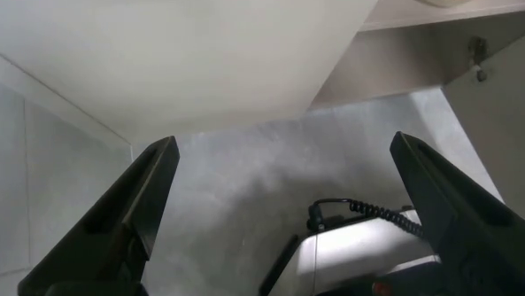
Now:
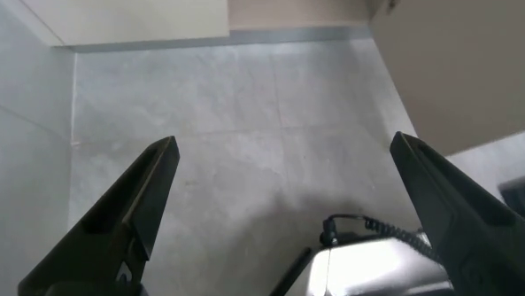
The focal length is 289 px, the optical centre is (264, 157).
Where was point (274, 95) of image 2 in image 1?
hidden
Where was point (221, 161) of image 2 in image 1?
[273, 163]
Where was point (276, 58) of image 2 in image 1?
hidden
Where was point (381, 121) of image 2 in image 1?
[418, 110]
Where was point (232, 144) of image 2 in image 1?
[281, 144]
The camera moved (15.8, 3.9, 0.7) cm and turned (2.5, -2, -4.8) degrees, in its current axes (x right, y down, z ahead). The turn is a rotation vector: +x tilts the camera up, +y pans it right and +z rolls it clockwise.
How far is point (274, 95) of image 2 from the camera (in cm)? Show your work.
In image 1: hidden, so can't triangulate
Depth by eye ≈ 79.8 cm
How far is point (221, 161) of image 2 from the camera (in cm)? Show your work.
In image 1: (273, 163)
Lens distortion: small
Without the rotation = (273, 163) rotated by (-2.5, 2, 4.8) degrees = (282, 177)
Parallax in x = 282 - 221 = 61 px
Pixels from centre = 282 - 264 = 18 px
Depth = (focal length · move right - pixels from centre · move ahead) / parallax = (289 · 15.8 - 18 · 0.7) / 61 = (4566.2 - 12.6) / 61 = 4553.6 / 61 = 74.6 cm
